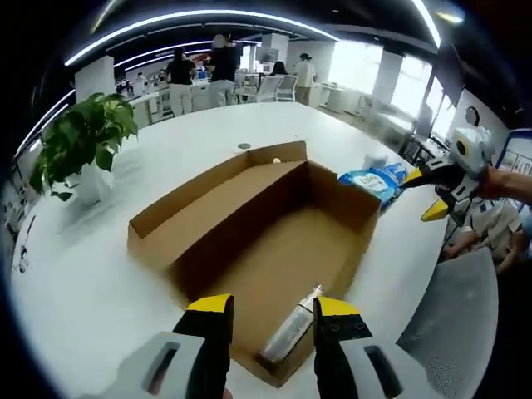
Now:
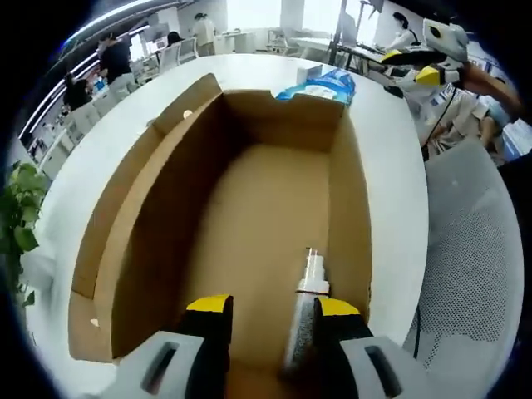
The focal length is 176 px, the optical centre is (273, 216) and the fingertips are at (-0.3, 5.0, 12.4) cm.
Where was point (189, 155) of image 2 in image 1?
[267, 195]
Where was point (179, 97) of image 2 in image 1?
[274, 146]
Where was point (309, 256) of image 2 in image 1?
[316, 289]
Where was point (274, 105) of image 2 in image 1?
[336, 184]
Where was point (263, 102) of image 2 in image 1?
[330, 179]
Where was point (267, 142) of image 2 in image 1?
[322, 207]
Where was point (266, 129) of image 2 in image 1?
[325, 196]
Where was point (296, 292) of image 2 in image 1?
[298, 305]
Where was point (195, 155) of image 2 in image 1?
[274, 196]
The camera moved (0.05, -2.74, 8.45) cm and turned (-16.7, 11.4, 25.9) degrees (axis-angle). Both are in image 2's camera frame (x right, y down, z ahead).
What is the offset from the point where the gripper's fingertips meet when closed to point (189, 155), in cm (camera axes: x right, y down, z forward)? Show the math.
In image 1: (267, 195)
Lens distortion: too large to triangulate
Estimated depth ≈ 15.1 cm
Right of the camera ≈ -8.3 cm
Down from the camera ≈ -6.1 cm
Offset = (right, down, depth) - fingertips = (-8.3, -6.1, 15.1) - (-0.3, 5.0, 12.4) = (-8.0, -11.1, 2.7) cm
Between the fingers? no
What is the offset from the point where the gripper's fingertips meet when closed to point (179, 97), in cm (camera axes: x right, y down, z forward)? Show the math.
In image 1: (274, 146)
Lens distortion: too large to triangulate
Estimated depth ≈ 18.3 cm
Right of the camera ≈ -13.8 cm
Down from the camera ≈ -17.3 cm
Offset = (right, down, depth) - fingertips = (-13.8, -17.3, 18.3) - (-0.3, 5.0, 12.4) = (-13.5, -22.3, 5.9) cm
Between the fingers? no
